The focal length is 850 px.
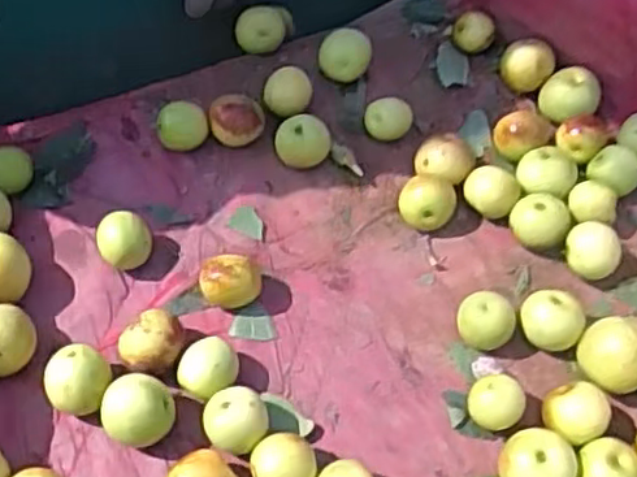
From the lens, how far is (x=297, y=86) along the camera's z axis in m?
0.540

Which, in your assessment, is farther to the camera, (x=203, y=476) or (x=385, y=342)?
(x=385, y=342)

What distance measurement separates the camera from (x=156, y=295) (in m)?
0.486

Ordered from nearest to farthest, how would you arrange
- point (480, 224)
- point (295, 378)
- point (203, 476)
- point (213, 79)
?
point (203, 476), point (295, 378), point (480, 224), point (213, 79)

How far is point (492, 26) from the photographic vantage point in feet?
1.876

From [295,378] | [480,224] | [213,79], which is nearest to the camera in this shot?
[295,378]

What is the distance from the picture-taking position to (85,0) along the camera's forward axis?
55.8 cm

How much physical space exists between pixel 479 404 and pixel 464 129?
18.6 centimetres

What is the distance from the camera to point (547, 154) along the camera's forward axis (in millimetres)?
512

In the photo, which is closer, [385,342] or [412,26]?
[385,342]

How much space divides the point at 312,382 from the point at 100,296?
13.2cm

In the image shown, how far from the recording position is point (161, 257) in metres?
0.504

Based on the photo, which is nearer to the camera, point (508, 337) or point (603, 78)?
point (508, 337)

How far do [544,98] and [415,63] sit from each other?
8.7 centimetres

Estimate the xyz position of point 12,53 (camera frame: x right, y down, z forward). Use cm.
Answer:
(-20.7, -12.5, 57.0)

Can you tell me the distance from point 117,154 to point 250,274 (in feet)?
0.464

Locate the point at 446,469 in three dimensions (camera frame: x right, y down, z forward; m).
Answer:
(0.065, 0.118, 0.437)

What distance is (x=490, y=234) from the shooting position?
50.9 cm

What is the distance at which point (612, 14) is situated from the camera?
49.5 cm

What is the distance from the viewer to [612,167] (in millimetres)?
509

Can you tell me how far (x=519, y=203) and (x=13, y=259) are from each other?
286 mm

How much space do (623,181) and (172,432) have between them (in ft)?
0.966

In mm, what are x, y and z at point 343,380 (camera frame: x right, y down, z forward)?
(14, 77, 460)
